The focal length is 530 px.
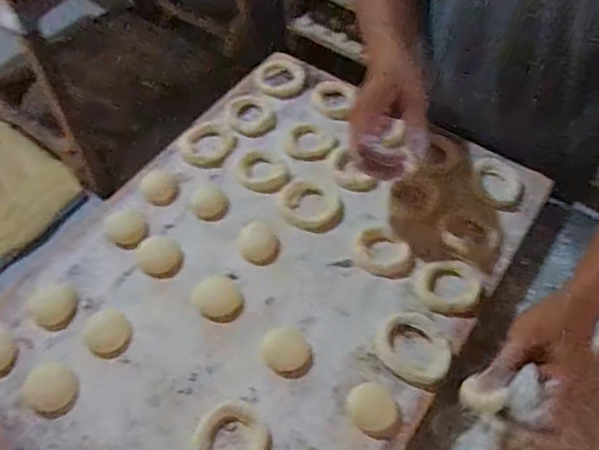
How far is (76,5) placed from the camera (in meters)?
1.564

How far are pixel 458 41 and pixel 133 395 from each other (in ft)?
1.783

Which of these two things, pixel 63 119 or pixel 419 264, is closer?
pixel 419 264

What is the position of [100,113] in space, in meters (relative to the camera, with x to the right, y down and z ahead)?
(-0.654, -0.366, 1.753)

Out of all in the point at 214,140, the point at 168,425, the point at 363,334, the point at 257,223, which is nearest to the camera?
the point at 168,425

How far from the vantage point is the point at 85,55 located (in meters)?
1.647

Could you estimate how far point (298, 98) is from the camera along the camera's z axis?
0.743m

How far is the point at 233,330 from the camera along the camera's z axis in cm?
54.8

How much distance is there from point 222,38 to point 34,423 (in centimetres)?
172.0

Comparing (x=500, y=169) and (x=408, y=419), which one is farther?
(x=500, y=169)

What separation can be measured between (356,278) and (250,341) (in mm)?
135

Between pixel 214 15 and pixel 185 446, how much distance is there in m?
1.716

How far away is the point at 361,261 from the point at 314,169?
13.8 cm

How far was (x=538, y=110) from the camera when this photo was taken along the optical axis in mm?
639

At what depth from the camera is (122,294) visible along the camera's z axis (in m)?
0.573

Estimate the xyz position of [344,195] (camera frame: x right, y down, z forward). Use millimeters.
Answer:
(54, -35, 642)

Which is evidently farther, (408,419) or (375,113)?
(375,113)

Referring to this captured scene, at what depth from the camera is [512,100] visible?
2.127ft

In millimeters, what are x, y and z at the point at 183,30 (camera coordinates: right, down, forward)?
(-411, -686, 1887)

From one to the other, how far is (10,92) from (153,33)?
68.6 cm

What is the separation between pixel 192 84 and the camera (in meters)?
2.012

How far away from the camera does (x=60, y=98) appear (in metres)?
1.622

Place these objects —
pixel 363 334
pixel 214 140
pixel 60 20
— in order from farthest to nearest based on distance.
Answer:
1. pixel 60 20
2. pixel 214 140
3. pixel 363 334
